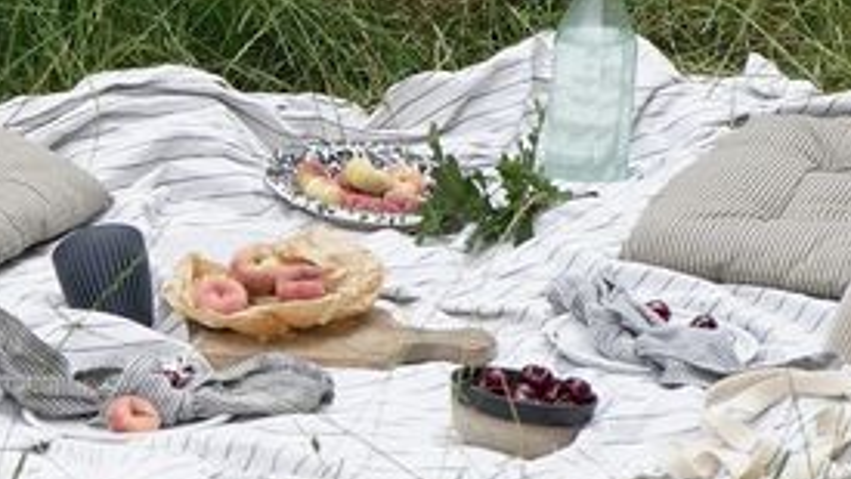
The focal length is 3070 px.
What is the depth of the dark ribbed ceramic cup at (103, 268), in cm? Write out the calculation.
Endpoints: (110, 221), (110, 315)
Real size ≈ 12.4 cm
Size in pixels = 315 - 221 = 94 px
Distance from the camera = focal length * real size / size in pixels = 3070 * 12.4 / 94 = 405.0 cm
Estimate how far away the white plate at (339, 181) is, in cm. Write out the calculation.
Endpoints: (267, 183), (431, 186)
Real size ≈ 24.6 cm
Size in pixels = sqrt((431 - 267)^2 + (186 - 183)^2) = 164 px
Distance from the camera = focal length * real size / size in pixels = 3070 * 24.6 / 164 = 460.5 cm
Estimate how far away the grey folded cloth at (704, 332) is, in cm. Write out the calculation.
Endpoints: (549, 289), (823, 366)
Real size ≈ 36.7 cm
Size in pixels = sqrt((823 - 549)^2 + (366 - 289)^2) = 285 px
Distance from the camera = focal length * real size / size in pixels = 3070 * 36.7 / 285 = 395.3 cm
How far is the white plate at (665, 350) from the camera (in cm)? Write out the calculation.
Endpoints: (549, 347), (755, 353)
Real size ≈ 26.7 cm
Size in pixels = sqrt((755 - 549)^2 + (353 - 347)^2) = 206 px
Distance from the camera = focal length * real size / size in pixels = 3070 * 26.7 / 206 = 397.9 cm
